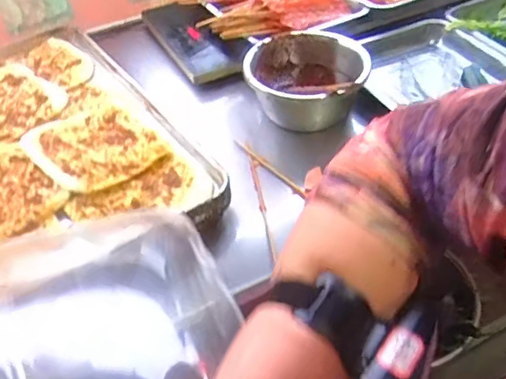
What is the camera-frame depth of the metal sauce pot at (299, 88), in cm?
88.3
